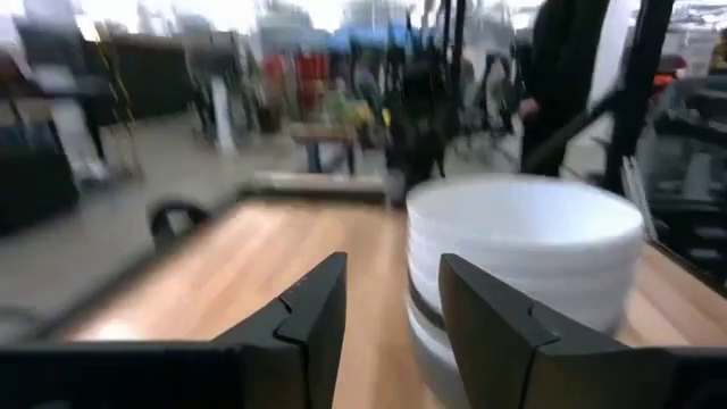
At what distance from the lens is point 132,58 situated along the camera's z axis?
12.703 ft

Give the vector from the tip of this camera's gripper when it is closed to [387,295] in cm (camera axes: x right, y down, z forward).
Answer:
(1.6, 8.4, 31.8)

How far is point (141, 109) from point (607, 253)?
15.444 feet

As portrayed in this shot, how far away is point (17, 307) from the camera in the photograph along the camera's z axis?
1.71 m

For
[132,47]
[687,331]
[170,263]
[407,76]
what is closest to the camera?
[687,331]

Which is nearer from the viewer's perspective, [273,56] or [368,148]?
[368,148]

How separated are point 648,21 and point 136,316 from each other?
2.617 ft

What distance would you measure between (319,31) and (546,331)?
4.55 m

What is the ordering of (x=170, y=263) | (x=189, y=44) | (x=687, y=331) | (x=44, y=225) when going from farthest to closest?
(x=189, y=44)
(x=44, y=225)
(x=170, y=263)
(x=687, y=331)

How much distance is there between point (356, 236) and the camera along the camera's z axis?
579 mm

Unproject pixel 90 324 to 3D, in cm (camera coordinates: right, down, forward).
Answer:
(-28.1, 11.9, 37.1)

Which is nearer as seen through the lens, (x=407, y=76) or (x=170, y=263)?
(x=170, y=263)

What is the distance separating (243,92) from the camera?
4.50 m

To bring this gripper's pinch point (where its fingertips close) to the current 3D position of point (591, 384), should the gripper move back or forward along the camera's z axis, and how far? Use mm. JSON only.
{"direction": "back", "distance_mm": 62}

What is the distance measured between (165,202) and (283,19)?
4.21 metres

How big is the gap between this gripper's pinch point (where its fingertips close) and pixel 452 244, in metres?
0.11

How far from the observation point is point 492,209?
0.32 meters

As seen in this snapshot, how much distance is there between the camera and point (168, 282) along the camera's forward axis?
45.0cm

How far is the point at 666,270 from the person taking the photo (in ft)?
1.60

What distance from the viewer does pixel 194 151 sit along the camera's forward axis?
4.54m

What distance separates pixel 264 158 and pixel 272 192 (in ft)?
12.16

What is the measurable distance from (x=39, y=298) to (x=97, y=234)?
2.505 ft

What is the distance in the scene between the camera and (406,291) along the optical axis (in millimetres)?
436

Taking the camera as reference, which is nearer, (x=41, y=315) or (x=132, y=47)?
(x=41, y=315)

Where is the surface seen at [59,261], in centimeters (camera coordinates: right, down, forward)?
(-177.6, 31.5, 211.2)

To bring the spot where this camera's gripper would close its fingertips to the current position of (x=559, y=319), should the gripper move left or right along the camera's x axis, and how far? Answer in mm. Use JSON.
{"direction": "right", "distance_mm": 26}

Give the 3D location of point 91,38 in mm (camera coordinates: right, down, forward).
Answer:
(-2462, -1521, 3267)
